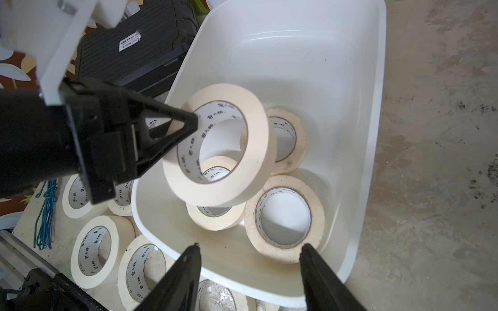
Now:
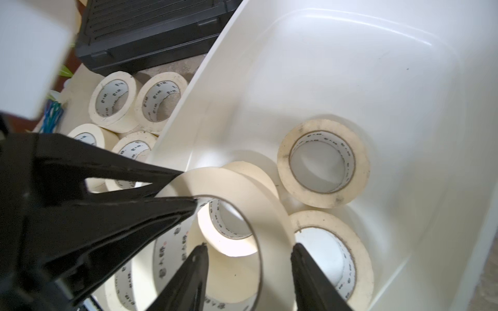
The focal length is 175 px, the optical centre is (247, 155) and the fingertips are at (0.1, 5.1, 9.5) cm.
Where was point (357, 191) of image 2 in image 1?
[301, 153]
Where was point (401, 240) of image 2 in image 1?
[341, 180]
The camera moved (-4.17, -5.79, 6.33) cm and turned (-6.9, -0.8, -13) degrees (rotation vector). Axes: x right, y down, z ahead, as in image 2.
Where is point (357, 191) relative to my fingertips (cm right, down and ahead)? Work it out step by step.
In image 1: (301, 153)
Lens distortion: small
Corrected for the turn = (301, 153) rotated by (6.9, 0.8, 13) degrees = (305, 145)
Disparity in x = 305 − 357 = -52 px
Pixels from centre = 305 − 247 = 58 px
Depth = (focal length × move right − pixels from centre × move ahead) / disparity = (175 × (-4.17) − 58 × 6.33) / (-52) = (-729.75 − 367.14) / (-52) = -1096.89 / (-52) = 21.1 cm
Right of the camera ≈ 13.2 cm
Down from the camera ≈ 4.1 cm
Offset = (right, down, depth) − fingertips = (13.2, 4.1, 21.1) − (0.1, 5.1, 9.5) = (13.1, -1.0, 11.6) cm
Is that point where the fingertips would close? no
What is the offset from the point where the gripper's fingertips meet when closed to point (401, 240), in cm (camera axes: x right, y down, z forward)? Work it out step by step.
In image 1: (341, 180)
Lens distortion: small
Corrected for the turn = (341, 180) rotated by (6.9, 0.8, 13) degrees = (337, 180)
Disparity in x = 337 − 401 = -64 px
Pixels from centre = 337 − 247 = 90 px
Depth = (focal length × move right − pixels from centre × move ahead) / disparity = (175 × (-4.17) − 90 × 6.33) / (-64) = (-729.75 − 569.7) / (-64) = -1299.45 / (-64) = 20.3 cm
Right of the camera ≈ 17.9 cm
Down from the camera ≈ 9.3 cm
Offset = (right, down, depth) − fingertips = (17.9, 9.3, 20.3) − (0.1, 5.1, 9.5) = (17.8, 4.2, 10.8) cm
Is that point where the fingertips would close? no
